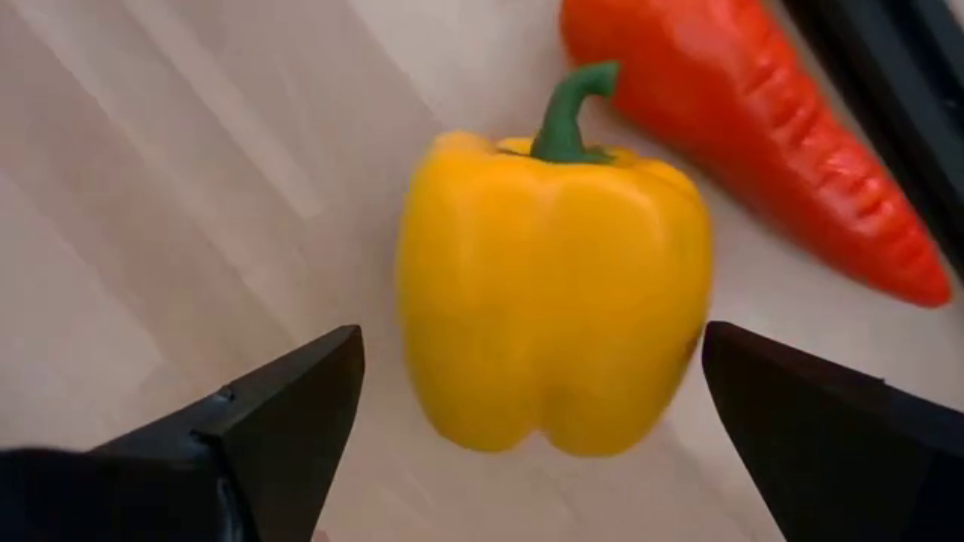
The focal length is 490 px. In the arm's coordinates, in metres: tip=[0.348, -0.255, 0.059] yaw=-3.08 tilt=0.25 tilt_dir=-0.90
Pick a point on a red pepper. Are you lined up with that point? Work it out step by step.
Red pepper: at (753, 137)
Spot straight below the gripper: (527, 357)
Gap right in the image ≈ 0.053 m
Gap up in the image ≈ 0.050 m
Image right, in the arm's axes = (cos(yaw), sin(yaw)) = (cos(-3.08), sin(-3.08)) = (-0.998, -0.062)
Image up, in the arm's axes = (-sin(yaw), cos(yaw)) = (0.062, -0.998)
Move = gap right · image right + gap up · image up = 0.053 · (-0.998, -0.062) + 0.050 · (0.062, -0.998) = (-0.050, -0.053) m
Goal = tip + move = (0.348, -0.255) + (-0.050, -0.053) = (0.298, -0.308) m
Distance to move = √((-0.050)² + (-0.053)²) = 0.073 m
Lined up (within 0.02 m)? 0.073 ≥ 0.02, so no
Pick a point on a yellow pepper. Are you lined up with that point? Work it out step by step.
Yellow pepper: at (553, 291)
Spot straight below the gripper: (527, 357)
Gap right in the image ≈ 0.005 m
Gap up in the image ≈ 0.017 m
Image right, in the arm's axes = (cos(yaw), sin(yaw)) = (cos(-3.08), sin(-3.08)) = (-0.998, -0.062)
Image up, in the arm's axes = (-sin(yaw), cos(yaw)) = (0.062, -0.998)
Move = gap right · image right + gap up · image up = 0.005 · (-0.998, -0.062) + 0.017 · (0.062, -0.998) = (-0.004, -0.017) m
Goal = tip + move = (0.348, -0.255) + (-0.004, -0.017) = (0.344, -0.272) m
Distance to move = √((-0.004)² + (-0.017)²) = 0.017 m
Lined up (within 0.02 m)? 0.017 < 0.02, so yes
